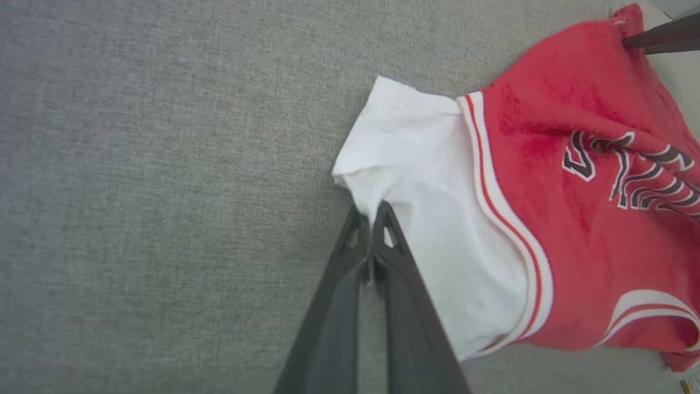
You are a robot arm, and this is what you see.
> Let me know the depth of the white sleeve @ (408, 163). Use a full sentence.
The z-distance from the camera to the white sleeve @ (408, 163) is 14 cm.
> The spot at (116, 295) — depth? Use a full sentence.
The image puts the spot at (116, 295) at a depth of 11 cm.
> Please determine how far apart the white sleeve @ (408, 163) and the spot at (116, 295) are. Use a full sentence.
Measured point to point, the white sleeve @ (408, 163) and the spot at (116, 295) are 13 cm apart.
> How much is the distance from the spot at (224, 367) to the spot at (80, 376)? Use a full sentence.
The distance separating the spot at (224, 367) and the spot at (80, 376) is roughly 5 cm.
> Estimate how far from the lens the spot at (80, 376) is. Use a full sentence.
In camera coordinates, the spot at (80, 376) has a depth of 10 cm.
> Does the camera see the spot at (224, 367) at a greater distance than the spot at (496, 63)?
no
